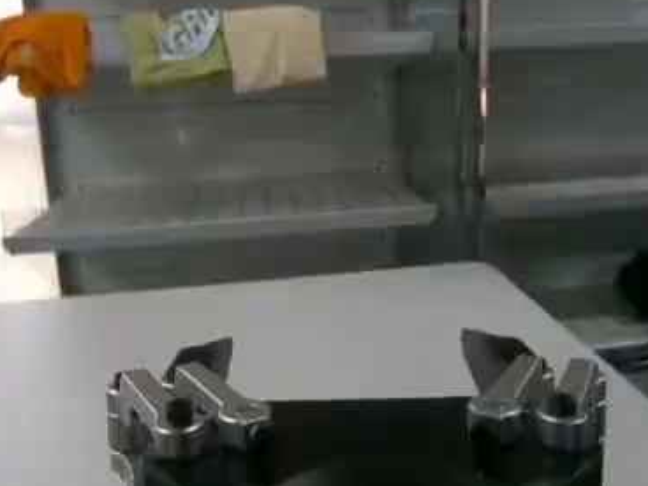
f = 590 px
From the camera's point of view, which is nearer: the surface at (620, 103) or the surface at (379, 213)? the surface at (379, 213)
From the camera's point of view, which is nearer: the surface at (147, 303) or the surface at (585, 316)? the surface at (147, 303)
From the camera's point of view, which is nearer: the surface at (638, 53) or the surface at (356, 338)? the surface at (356, 338)
How far is the surface at (395, 333) from me, looking through this camera? approx. 0.56 meters
